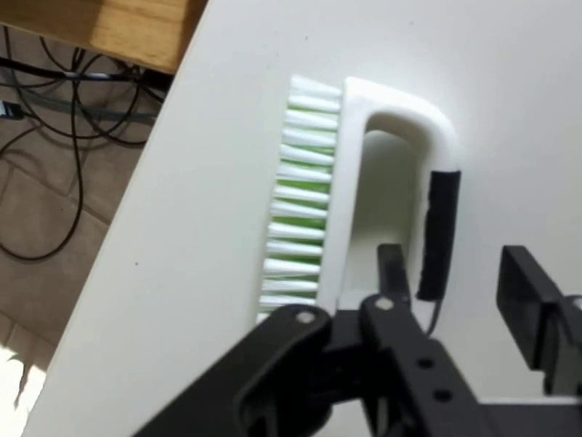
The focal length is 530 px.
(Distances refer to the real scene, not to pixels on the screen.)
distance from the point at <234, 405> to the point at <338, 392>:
3.5 centimetres.
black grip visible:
Yes.
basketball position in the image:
Not in frame.
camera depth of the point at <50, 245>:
117.0 centimetres.
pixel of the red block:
Red block not visible.
